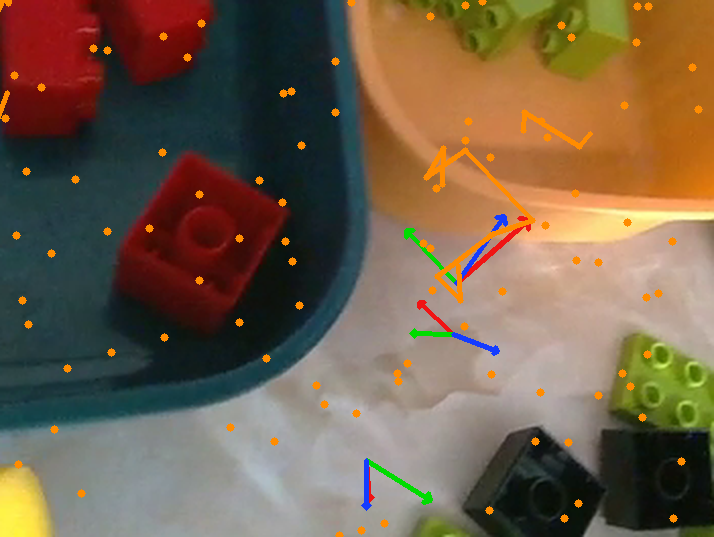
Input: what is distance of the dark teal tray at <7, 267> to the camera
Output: 9.3in.
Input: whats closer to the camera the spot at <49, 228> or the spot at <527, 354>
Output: The spot at <49, 228>.
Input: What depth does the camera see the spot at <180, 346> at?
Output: 9.6in.
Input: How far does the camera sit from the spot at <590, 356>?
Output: 11.5in.
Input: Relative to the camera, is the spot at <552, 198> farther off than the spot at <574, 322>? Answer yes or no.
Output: No.
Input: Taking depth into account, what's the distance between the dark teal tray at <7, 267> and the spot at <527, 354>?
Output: 6.6in.
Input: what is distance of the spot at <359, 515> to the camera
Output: 9.8in.
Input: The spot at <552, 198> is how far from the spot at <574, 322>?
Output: 3.3in.
